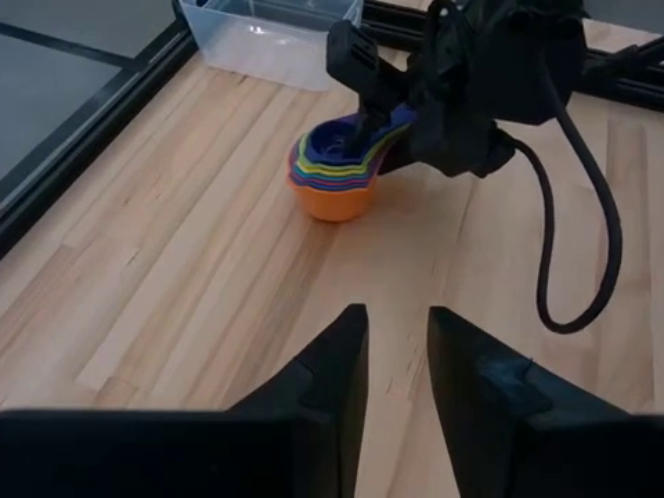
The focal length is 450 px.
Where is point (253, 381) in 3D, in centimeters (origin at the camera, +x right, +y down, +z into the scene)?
(-6.1, 10.4, 35.8)

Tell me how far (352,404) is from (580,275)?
408mm

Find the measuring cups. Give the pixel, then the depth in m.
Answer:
(332, 174), 0.387 m

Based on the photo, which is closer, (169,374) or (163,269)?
(169,374)

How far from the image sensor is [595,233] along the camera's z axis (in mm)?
430

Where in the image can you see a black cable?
(614, 238)

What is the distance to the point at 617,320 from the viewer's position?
0.378 meters

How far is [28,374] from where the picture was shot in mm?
365

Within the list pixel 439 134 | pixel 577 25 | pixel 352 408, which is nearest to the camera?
pixel 352 408

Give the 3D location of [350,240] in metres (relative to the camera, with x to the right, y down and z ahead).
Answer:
(0.019, -0.009, 0.431)

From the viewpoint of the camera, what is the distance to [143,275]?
0.413 m

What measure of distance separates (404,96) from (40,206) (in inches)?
14.12

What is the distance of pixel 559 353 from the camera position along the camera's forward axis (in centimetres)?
36.3

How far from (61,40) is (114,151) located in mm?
2112

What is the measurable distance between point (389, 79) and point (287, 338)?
222 mm

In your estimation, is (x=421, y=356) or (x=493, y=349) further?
(x=421, y=356)

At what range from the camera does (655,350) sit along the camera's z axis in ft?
1.187

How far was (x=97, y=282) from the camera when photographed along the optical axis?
16.10 inches

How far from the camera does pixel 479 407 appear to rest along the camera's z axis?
7.3 centimetres
